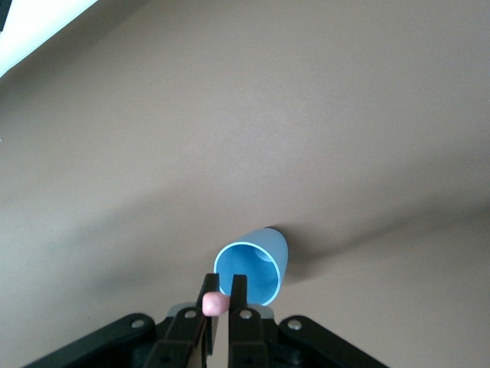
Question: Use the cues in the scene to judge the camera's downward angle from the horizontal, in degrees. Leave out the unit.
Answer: 69

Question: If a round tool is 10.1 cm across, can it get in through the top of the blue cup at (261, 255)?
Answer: No.

